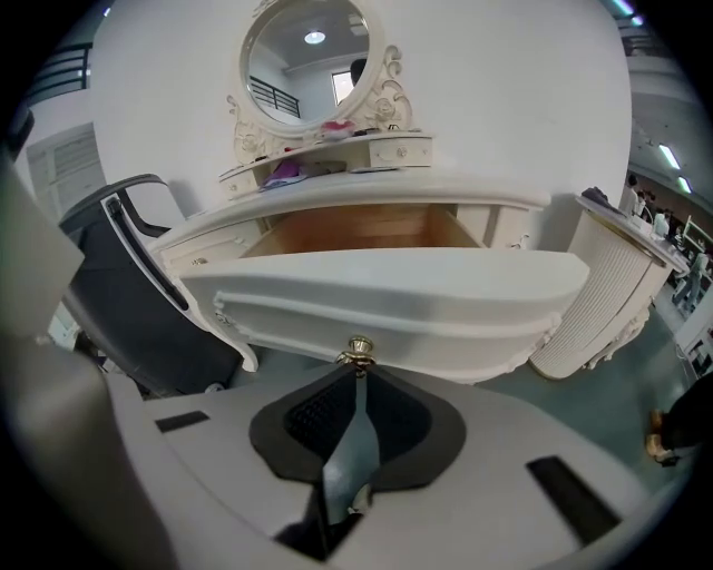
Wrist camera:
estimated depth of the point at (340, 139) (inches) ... 14.4
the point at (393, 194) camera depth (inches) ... 7.5
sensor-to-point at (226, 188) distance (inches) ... 18.0
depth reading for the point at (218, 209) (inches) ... 9.5
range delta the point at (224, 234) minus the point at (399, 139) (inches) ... -3.0
